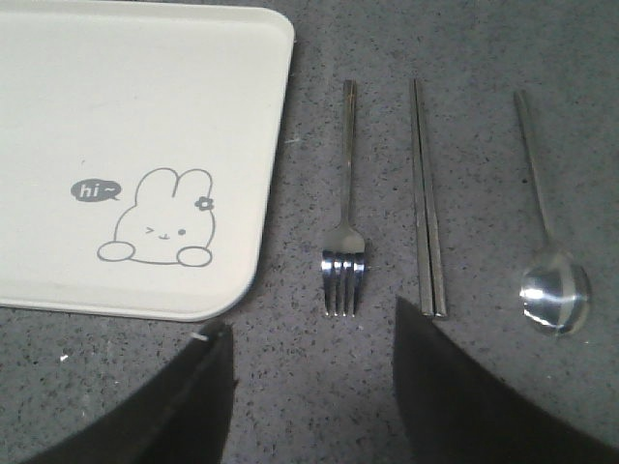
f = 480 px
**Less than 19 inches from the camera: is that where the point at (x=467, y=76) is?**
Yes

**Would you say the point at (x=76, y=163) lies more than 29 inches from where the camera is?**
No

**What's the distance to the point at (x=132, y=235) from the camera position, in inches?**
11.4 inches

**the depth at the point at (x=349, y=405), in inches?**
9.2 inches

